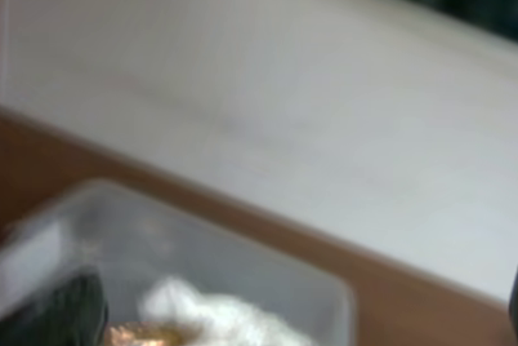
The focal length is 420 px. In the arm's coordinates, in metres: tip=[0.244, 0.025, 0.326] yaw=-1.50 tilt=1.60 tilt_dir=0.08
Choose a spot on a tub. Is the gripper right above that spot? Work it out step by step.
Tub: at (311, 328)
Where the gripper would land: below the picture
Error right in the picture ≈ 0.114 m
Error up in the picture ≈ 0.278 m
Picture right, in the arm's axes = (cos(yaw), sin(yaw)) = (cos(-1.50), sin(-1.50)) = (0.071, -0.997)
Picture up, in the arm's axes = (-sin(yaw), cos(yaw)) = (0.997, 0.071)
Move = error right × picture right + error up × picture up = 0.114 × (0.071, -0.997) + 0.278 × (0.997, 0.071) = (0.285, -0.094) m
New position = tip + move = (0.244, 0.025) + (0.285, -0.094) = (0.529, -0.069) m
Distance to move = √(0.285² + (-0.094)²) = 0.300 m
Lined up (within 0.02 m)? 0.300 ≥ 0.02, so no
